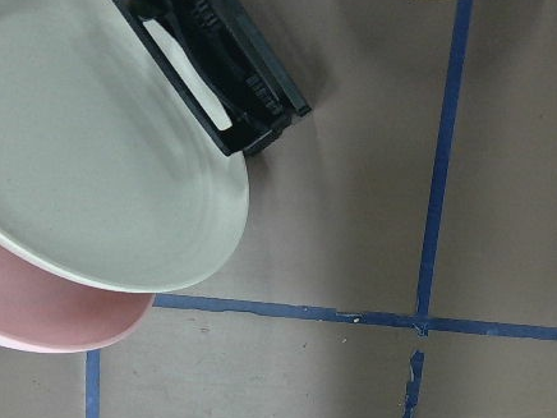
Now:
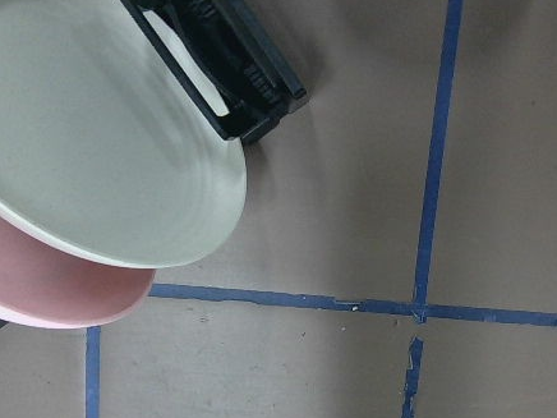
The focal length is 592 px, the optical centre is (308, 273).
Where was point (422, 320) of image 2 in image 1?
[423, 332]
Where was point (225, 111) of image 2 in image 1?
[227, 124]
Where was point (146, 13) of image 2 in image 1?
[146, 23]
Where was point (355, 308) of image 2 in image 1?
[357, 320]
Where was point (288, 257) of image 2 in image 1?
[289, 268]
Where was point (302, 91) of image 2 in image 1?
[304, 108]
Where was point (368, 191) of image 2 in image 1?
[371, 203]
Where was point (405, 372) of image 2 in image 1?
[406, 384]
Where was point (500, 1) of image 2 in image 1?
[509, 12]
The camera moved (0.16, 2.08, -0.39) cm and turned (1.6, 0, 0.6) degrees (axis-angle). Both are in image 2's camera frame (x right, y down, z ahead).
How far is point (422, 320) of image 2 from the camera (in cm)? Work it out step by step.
In image 1: (423, 332)
Lens distortion: small
Corrected for the turn = (423, 332) rotated by (-1.6, 0, -0.6) degrees = (424, 348)
Shift in y = 348 - 320 = 28 px
Pixels from centre = 348 - 273 = 75 px
Depth = (focal length * move down - pixels from centre * move ahead) / shift = (592 * 2.08 - 75 * (-0.39)) / 28 = (1231.36 - (-29.25)) / 28 = 1260.61 / 28 = 45.0 cm
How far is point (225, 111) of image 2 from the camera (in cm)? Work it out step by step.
In image 1: (227, 124)
Lens distortion: small
Corrected for the turn = (227, 124) rotated by (-1.6, 0, -0.6) degrees = (226, 142)
Shift in y = 142 - 111 = 31 px
Pixels from centre = 142 - 273 = -131 px
Depth = (focal length * move down - pixels from centre * move ahead) / shift = (592 * 2.08 - (-131) * (-0.39)) / 31 = (1231.36 - 51.09) / 31 = 1180.27 / 31 = 38.1 cm
